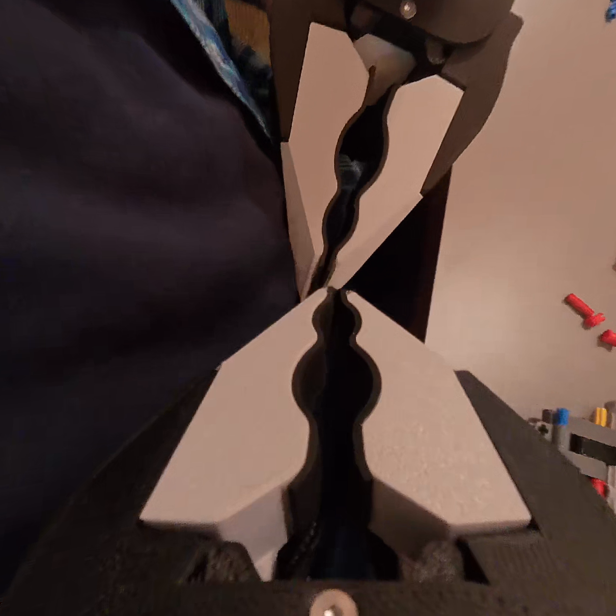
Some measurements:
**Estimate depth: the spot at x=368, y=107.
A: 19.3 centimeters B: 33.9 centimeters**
A

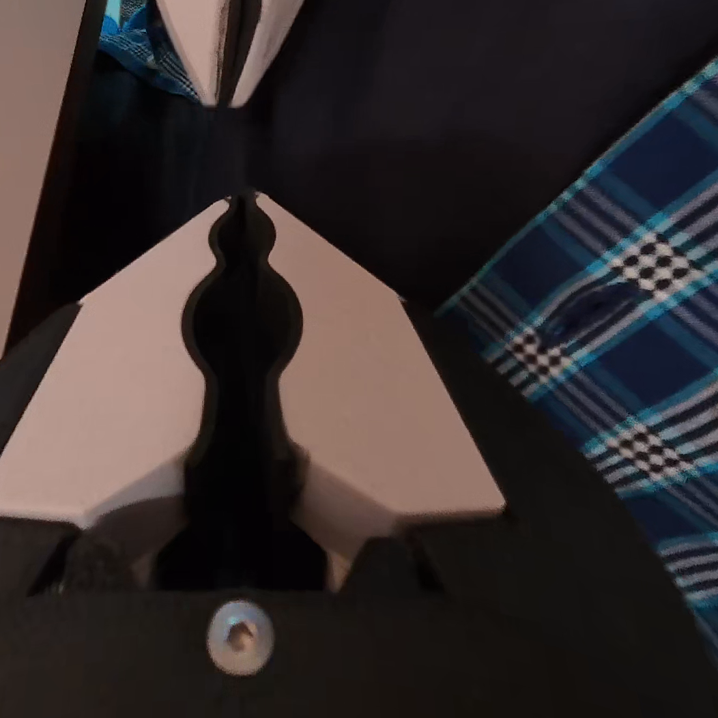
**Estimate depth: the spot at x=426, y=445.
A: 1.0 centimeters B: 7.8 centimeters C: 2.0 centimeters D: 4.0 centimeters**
B

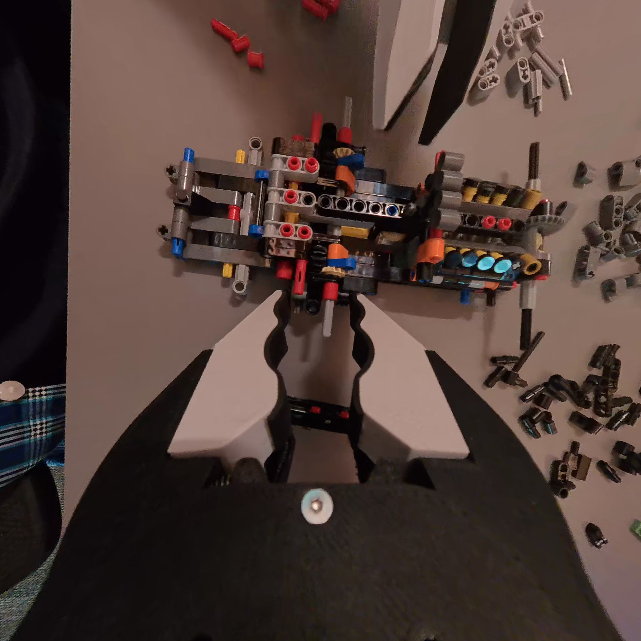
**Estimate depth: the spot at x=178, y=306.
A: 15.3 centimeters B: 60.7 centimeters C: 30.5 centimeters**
A

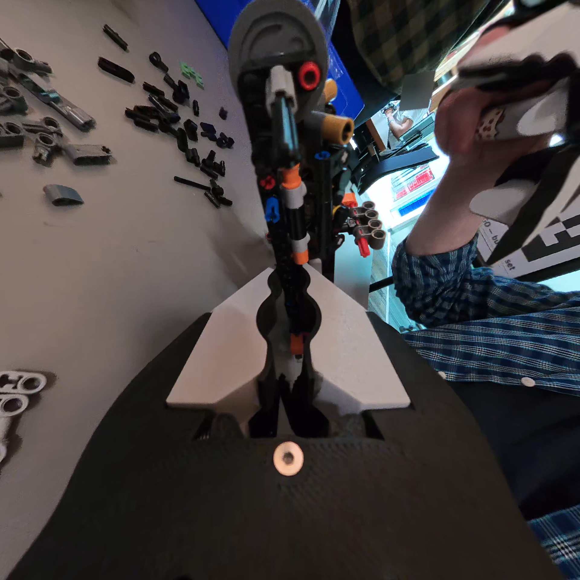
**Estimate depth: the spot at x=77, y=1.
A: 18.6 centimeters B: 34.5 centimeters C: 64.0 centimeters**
A

